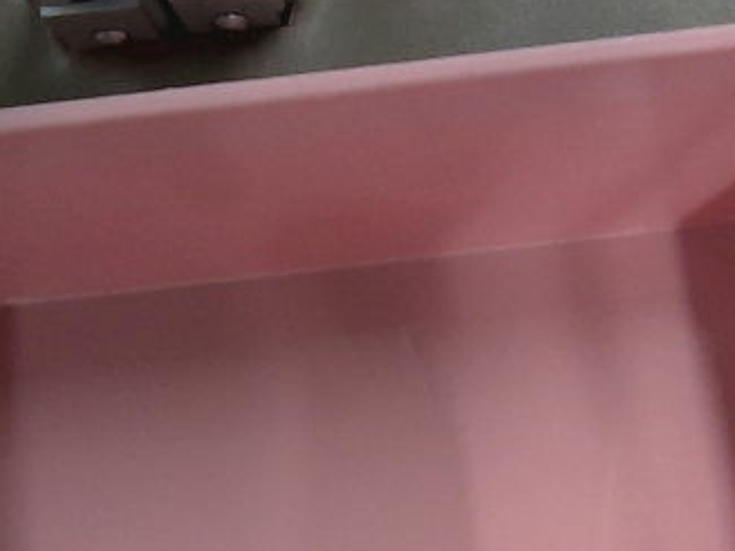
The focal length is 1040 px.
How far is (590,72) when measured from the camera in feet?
0.607

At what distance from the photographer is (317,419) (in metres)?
0.274

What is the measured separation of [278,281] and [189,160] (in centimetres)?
8.0

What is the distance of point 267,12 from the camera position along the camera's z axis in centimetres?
29.1

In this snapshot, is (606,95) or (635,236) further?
(635,236)

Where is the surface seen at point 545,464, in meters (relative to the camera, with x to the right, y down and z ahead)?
(0.046, 0.049, 0.264)

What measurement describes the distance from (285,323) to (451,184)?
71 mm

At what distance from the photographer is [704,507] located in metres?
0.257

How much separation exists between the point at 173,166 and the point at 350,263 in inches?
3.13

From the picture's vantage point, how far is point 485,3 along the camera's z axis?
29.8cm

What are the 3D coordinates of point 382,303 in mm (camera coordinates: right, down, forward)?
(4, 8, 279)

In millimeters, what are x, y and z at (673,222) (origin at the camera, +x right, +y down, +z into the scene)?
(81, -14, 271)

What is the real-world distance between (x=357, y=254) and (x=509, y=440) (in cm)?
6.3

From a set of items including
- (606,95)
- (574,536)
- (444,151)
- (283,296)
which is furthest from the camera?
(283,296)

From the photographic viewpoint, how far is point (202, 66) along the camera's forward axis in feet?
0.985

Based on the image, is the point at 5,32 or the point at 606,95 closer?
the point at 606,95

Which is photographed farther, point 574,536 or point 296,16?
point 296,16

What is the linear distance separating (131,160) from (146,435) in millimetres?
97

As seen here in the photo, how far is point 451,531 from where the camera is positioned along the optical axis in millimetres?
263

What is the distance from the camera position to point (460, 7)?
298mm

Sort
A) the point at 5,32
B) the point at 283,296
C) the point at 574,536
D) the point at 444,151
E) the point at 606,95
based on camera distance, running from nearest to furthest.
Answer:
the point at 606,95
the point at 444,151
the point at 574,536
the point at 283,296
the point at 5,32

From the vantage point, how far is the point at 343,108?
0.630 feet

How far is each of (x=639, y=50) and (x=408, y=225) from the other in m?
0.089
